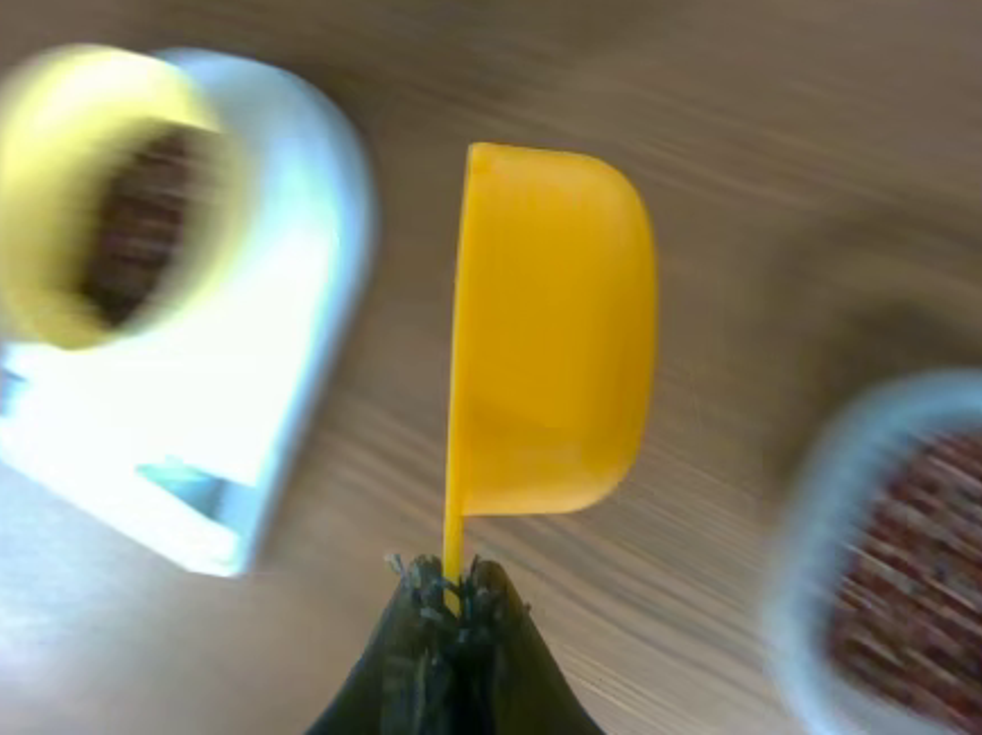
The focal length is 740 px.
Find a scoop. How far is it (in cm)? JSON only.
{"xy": [555, 297], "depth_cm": 10.2}
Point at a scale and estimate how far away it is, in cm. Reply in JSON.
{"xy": [148, 421], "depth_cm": 33.6}
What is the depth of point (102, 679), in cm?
35.6
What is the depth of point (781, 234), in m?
0.283
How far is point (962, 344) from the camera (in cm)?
26.1
